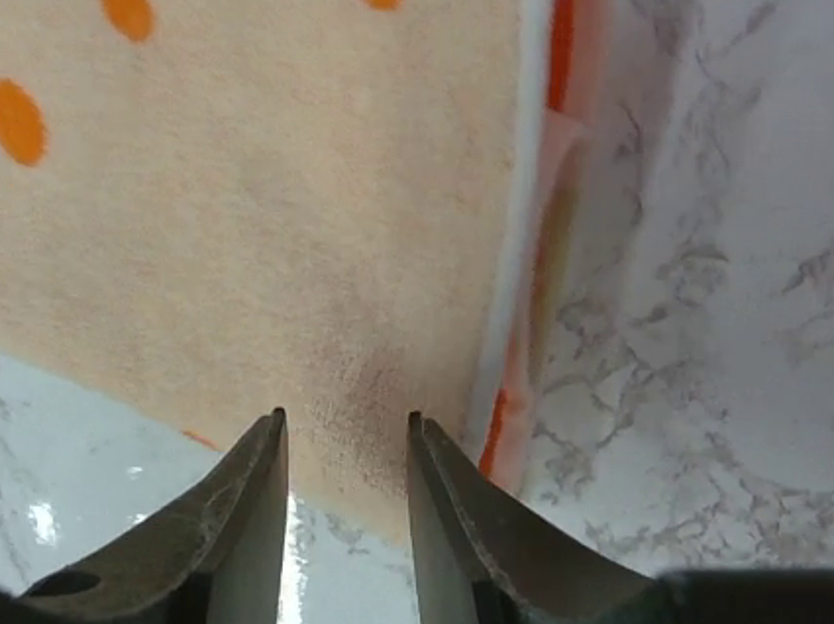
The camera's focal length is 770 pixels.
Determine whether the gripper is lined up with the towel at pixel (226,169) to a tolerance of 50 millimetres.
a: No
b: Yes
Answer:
b
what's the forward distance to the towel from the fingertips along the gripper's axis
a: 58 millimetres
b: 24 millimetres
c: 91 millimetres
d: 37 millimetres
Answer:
a
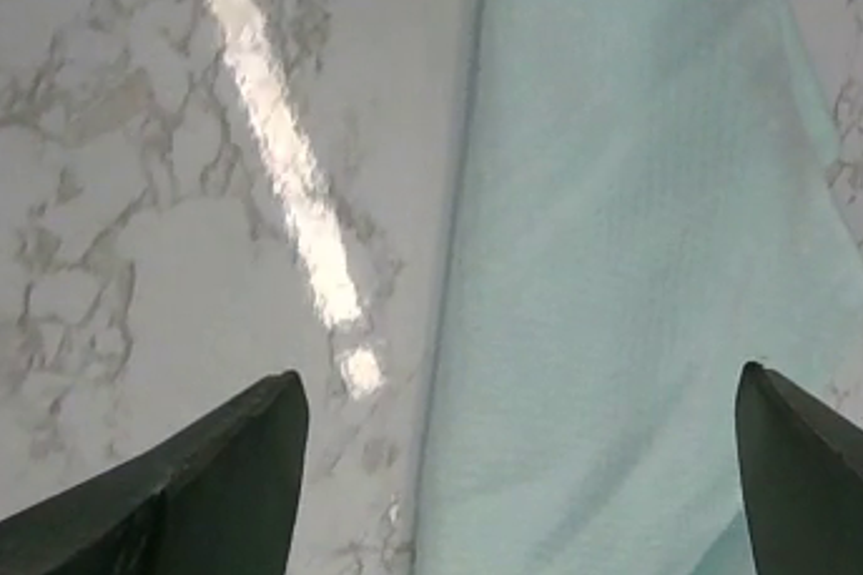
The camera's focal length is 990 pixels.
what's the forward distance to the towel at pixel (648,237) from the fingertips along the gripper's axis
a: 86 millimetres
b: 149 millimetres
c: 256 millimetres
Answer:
b
